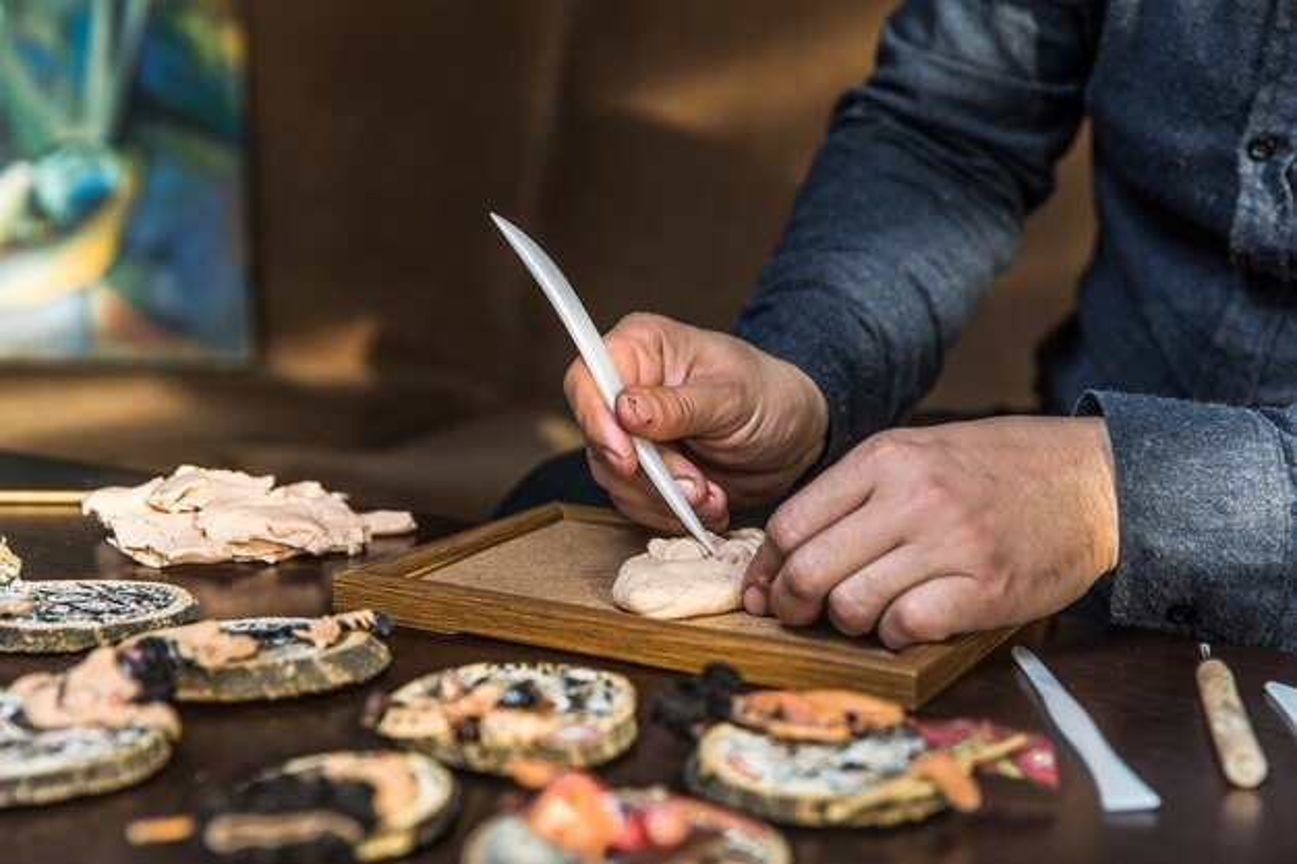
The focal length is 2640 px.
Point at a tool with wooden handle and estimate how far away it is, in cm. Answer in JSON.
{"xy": [1229, 724], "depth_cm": 108.8}
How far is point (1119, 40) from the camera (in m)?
1.65
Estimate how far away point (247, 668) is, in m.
1.08
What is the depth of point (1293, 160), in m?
1.50
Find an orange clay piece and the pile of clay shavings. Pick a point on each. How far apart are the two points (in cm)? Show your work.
Orange clay piece: at (815, 713), depth ≈ 104.3 cm
Pile of clay shavings: at (235, 519), depth ≈ 133.9 cm
Offset in the image plane ≈ 28.4 cm
Depth offset = 133.9 - 104.3 = 29.6 cm
Total distance = √(offset in the image plane² + depth offset²) = √(28.4² + 29.6²) = 41.0 cm
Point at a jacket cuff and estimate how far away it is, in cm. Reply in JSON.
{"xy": [1198, 516], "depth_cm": 127.6}
